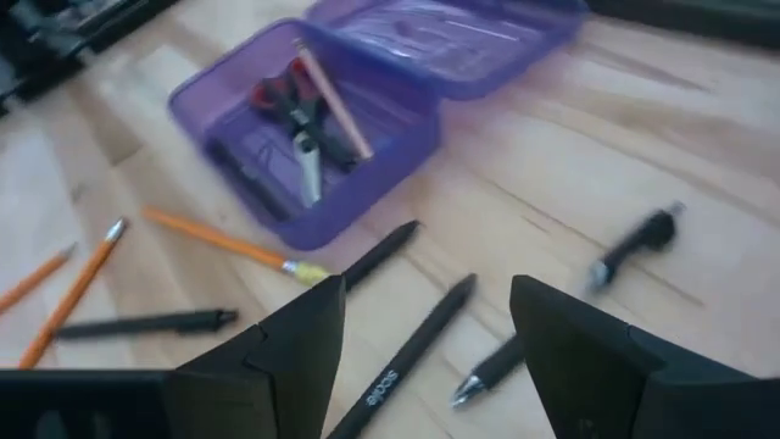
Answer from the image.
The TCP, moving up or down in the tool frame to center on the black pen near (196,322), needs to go 82 mm down.
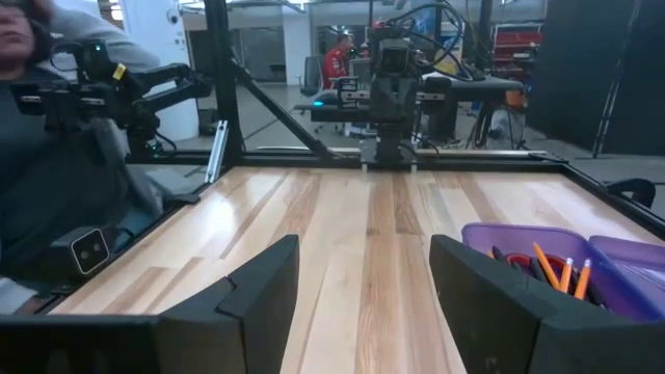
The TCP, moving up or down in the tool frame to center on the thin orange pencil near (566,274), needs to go 148 mm down.
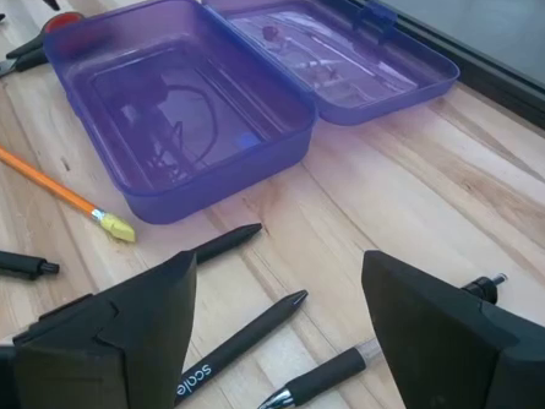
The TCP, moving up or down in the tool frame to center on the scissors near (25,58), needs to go 48 mm up.
